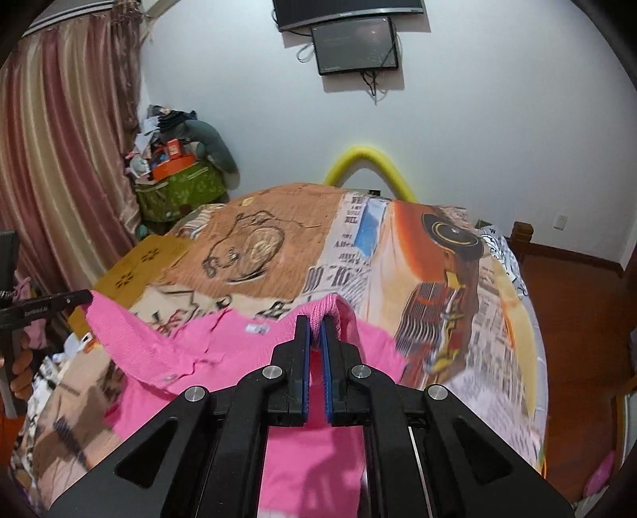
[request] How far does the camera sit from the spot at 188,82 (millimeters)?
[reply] about 1214mm
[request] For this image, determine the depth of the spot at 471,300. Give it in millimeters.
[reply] about 343mm
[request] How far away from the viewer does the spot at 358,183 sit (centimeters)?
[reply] about 131.7cm
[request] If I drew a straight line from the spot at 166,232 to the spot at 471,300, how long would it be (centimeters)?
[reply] about 186.7cm
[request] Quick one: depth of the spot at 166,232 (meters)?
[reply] about 1.601m
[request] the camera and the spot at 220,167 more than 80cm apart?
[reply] yep
